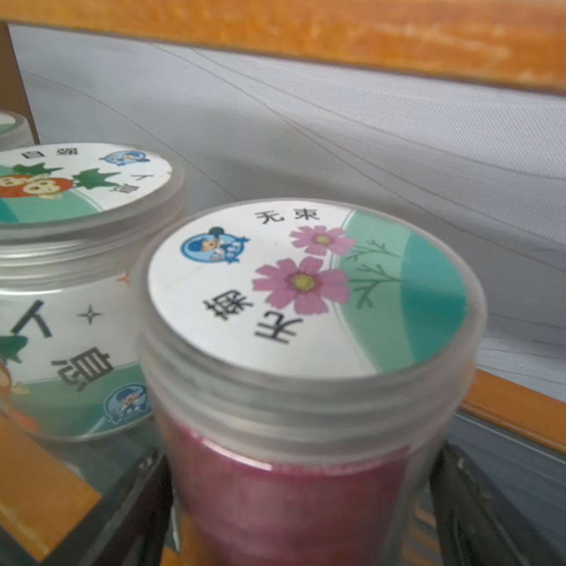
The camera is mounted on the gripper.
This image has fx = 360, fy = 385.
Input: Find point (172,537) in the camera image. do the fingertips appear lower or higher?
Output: Higher
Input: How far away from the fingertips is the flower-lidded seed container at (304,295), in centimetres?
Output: Approx. 4.6 centimeters
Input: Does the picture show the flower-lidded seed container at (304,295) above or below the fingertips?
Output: Above
